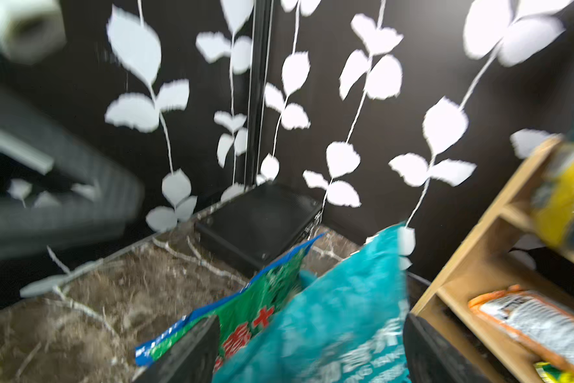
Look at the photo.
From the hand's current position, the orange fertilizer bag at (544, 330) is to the right.
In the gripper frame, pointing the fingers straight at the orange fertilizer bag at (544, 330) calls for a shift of 10.9 in right and 6.1 in down.
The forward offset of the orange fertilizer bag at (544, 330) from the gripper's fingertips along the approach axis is 4.2 in.
